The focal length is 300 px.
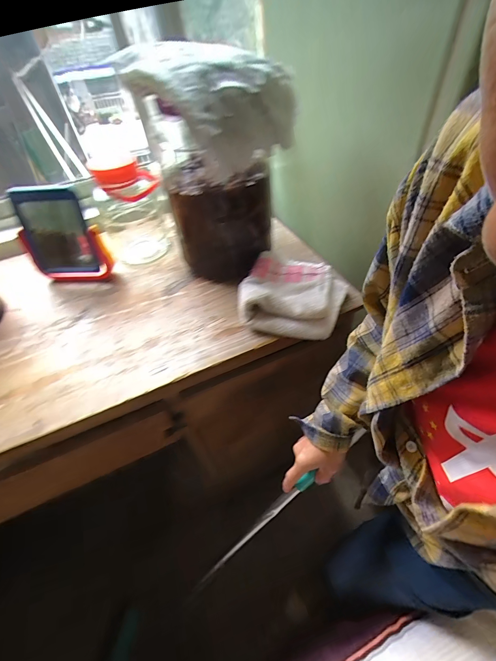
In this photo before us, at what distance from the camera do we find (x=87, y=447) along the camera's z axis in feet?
1.667

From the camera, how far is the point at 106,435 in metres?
0.513

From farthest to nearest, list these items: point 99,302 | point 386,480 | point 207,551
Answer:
point 207,551, point 99,302, point 386,480

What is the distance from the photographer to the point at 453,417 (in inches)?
9.74

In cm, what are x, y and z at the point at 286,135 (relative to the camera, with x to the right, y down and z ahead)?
(6.6, -33.4, 51.5)

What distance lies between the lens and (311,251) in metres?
0.735

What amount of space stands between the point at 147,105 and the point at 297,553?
1295mm

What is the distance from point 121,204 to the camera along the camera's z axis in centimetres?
68.4

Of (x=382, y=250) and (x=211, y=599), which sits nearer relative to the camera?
(x=382, y=250)

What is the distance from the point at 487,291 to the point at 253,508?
1365 mm

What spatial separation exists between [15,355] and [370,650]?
0.796 meters

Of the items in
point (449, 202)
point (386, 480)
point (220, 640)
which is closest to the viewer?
point (449, 202)

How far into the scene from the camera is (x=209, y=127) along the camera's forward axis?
0.417 m

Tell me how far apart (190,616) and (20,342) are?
89.0cm

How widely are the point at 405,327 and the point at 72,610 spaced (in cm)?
141.8

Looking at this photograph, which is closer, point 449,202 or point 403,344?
point 449,202

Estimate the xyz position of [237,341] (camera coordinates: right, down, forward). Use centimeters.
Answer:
(-2.0, 2.0, 54.3)

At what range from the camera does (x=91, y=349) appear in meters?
0.559

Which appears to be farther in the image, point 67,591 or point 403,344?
point 67,591

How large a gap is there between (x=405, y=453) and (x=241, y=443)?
0.543 metres

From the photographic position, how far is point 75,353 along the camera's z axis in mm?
555

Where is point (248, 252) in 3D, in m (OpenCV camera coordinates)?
(0.001, -0.163, 0.633)

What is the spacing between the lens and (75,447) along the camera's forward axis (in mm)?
500
